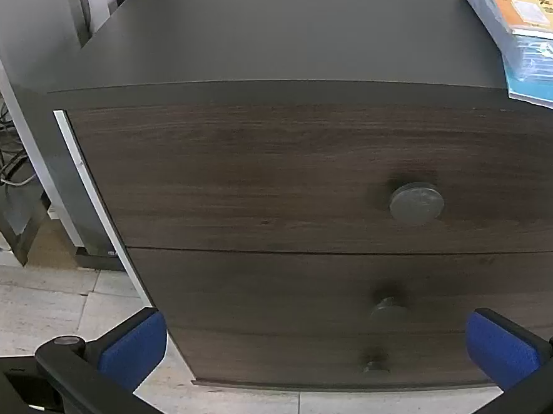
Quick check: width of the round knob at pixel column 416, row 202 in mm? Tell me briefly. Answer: Probably around 48 mm.
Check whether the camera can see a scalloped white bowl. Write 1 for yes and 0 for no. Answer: 0
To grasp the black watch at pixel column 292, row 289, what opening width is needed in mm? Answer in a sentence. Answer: There isn't a black watch in this view.
